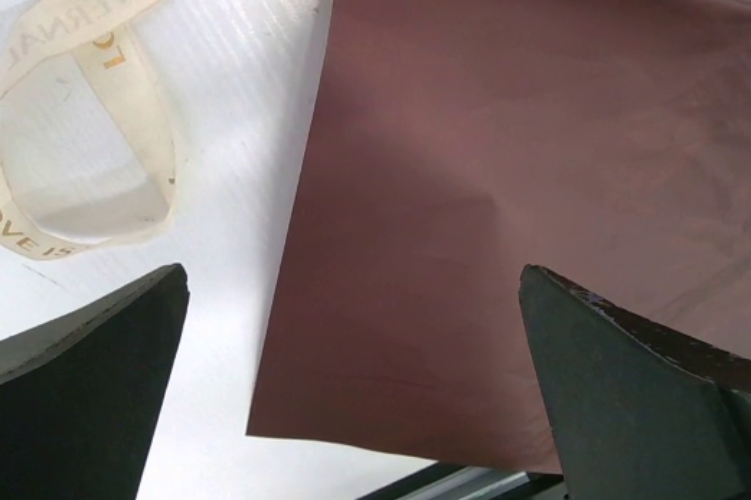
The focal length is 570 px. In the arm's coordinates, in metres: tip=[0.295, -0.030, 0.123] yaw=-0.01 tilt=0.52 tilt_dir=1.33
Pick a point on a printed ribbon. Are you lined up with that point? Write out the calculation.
Printed ribbon: at (90, 0)
Going straight down, the gripper lands at: (323, 160)
Offset right in the image ≈ -0.086 m
Offset up in the image ≈ 0.067 m
Image right, in the arm's axes = (cos(yaw), sin(yaw)) = (cos(-0.01), sin(-0.01)) = (1.000, -0.010)
Image up, in the arm's axes = (-sin(yaw), cos(yaw)) = (0.010, 1.000)
Move = offset right * image right + offset up * image up = -0.086 * (1.000, -0.010) + 0.067 * (0.010, 1.000) = (-0.085, 0.068) m
New position = tip + move = (0.295, -0.030) + (-0.085, 0.068) = (0.210, 0.038) m
Length of the move = sqrt((-0.085)^2 + 0.068^2) = 0.109 m
Lined up (within 0.02 m)? 0.109 >= 0.02, so no
